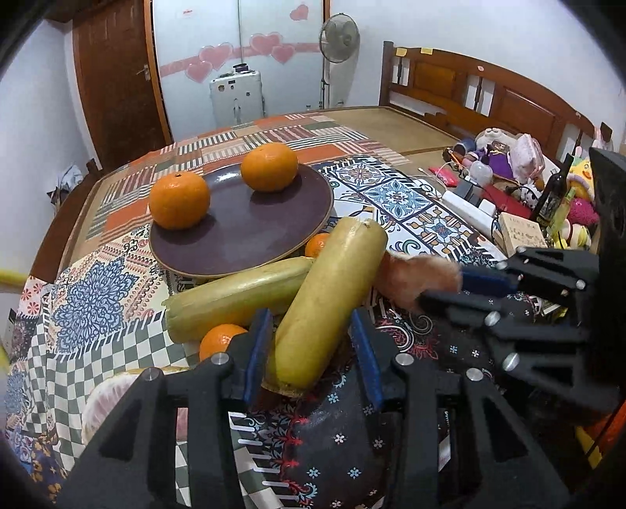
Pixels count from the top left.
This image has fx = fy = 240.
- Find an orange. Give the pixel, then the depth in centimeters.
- 219,340, 12.0cm
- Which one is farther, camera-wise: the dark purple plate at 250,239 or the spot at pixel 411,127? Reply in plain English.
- Of the two, the dark purple plate at 250,239 and the spot at pixel 411,127, the farther is the spot at pixel 411,127.
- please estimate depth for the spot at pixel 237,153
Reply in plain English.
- From the viewpoint of this photo, the spot at pixel 237,153 is 82.9cm away.
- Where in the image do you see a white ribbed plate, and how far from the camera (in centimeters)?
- This image doesn't seem to have a white ribbed plate in it.
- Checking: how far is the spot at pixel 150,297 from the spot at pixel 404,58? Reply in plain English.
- The spot at pixel 150,297 and the spot at pixel 404,58 are 173.6cm apart.
